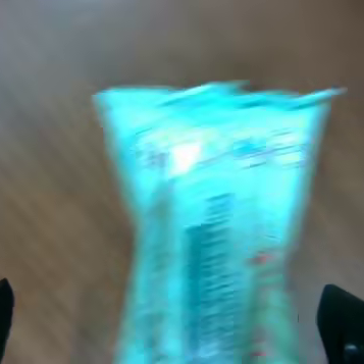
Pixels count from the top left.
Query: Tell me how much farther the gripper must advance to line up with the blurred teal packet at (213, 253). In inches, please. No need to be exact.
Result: It's 1 in.
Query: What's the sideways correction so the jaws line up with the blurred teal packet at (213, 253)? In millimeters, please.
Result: About 17 mm right, I think.
